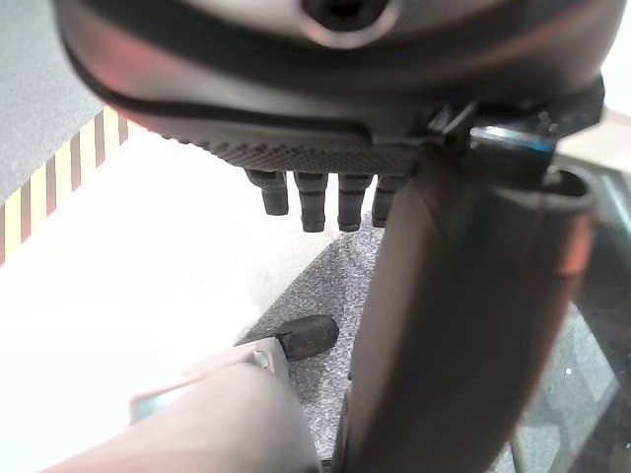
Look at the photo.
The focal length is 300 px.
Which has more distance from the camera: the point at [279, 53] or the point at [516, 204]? point at [516, 204]
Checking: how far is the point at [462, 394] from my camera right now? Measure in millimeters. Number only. 87
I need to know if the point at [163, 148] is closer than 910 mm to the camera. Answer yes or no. yes
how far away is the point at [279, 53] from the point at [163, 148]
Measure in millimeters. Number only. 703
